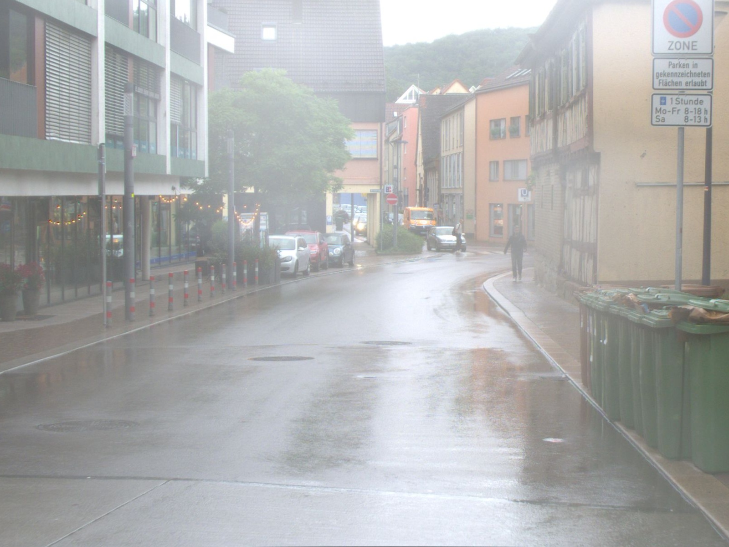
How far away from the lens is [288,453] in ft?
37.2

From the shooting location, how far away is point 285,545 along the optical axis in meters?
8.06

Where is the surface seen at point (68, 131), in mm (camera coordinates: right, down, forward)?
(-5715, -2708, 30164)

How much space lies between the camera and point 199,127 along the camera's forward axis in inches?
1813

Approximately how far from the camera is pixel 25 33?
94.4ft

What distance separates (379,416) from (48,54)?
16.6 m

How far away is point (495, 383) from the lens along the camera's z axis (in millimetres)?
15352

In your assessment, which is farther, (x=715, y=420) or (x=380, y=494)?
(x=715, y=420)

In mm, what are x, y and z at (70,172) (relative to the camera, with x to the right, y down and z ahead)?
(-5607, -1900, 29802)

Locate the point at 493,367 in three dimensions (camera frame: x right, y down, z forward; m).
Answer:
(1.26, 0.92, 15.29)

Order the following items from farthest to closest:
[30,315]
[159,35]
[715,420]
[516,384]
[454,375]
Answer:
[159,35]
[30,315]
[454,375]
[516,384]
[715,420]

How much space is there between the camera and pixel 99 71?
107 feet

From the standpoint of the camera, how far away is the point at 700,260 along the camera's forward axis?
1183 inches

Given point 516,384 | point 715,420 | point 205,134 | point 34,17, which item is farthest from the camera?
point 205,134

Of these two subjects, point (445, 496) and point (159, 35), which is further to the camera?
point (159, 35)

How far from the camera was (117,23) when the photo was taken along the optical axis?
111 feet

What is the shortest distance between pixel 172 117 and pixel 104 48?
27.5 feet

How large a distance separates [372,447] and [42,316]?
21.9m

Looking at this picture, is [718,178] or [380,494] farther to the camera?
[718,178]

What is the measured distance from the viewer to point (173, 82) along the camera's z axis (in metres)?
41.4

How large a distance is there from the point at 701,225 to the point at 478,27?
15834 millimetres

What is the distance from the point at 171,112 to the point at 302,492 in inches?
1280

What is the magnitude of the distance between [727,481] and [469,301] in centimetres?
532
